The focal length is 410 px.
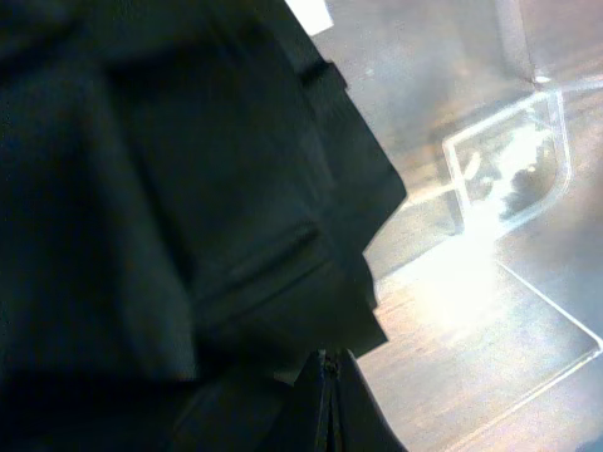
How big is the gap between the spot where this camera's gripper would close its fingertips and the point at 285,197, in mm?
70

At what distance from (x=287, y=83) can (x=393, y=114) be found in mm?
84

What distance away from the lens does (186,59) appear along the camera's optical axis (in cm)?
13.5

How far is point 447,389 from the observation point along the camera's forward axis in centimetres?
27.8

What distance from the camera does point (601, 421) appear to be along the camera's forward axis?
338 millimetres

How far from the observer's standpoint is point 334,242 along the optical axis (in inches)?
6.57

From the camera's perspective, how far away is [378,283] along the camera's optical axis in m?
0.236

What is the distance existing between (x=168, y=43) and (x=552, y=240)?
0.255m

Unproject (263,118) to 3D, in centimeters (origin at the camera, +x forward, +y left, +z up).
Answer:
(14.0, 1.3, 3.6)

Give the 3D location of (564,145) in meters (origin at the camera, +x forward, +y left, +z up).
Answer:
(0.238, -0.163, 0.050)

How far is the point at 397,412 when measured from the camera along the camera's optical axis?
27.2 cm

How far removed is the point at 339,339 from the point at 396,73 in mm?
131

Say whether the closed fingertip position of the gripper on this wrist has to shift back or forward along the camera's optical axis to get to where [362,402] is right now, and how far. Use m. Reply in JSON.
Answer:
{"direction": "back", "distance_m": 0.027}

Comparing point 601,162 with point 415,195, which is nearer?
point 415,195

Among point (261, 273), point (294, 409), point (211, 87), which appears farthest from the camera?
point (261, 273)

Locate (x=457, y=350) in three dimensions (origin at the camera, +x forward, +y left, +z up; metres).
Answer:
(0.270, -0.107, -0.085)

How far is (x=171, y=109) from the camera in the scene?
13.5 centimetres

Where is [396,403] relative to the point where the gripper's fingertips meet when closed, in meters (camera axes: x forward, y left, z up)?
(0.175, -0.057, -0.086)

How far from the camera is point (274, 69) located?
0.455 ft

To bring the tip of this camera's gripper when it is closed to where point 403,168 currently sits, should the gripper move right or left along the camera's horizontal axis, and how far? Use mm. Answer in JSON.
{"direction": "right", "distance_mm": 48}

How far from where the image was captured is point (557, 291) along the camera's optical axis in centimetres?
27.6

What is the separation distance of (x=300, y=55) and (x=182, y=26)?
0.039 m

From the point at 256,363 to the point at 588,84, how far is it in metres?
0.245

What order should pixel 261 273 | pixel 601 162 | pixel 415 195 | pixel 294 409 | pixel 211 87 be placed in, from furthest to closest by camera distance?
pixel 601 162 → pixel 415 195 → pixel 261 273 → pixel 211 87 → pixel 294 409

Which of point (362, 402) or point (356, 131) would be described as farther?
point (356, 131)

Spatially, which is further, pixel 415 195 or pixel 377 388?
pixel 377 388

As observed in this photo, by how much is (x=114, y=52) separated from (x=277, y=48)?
51mm
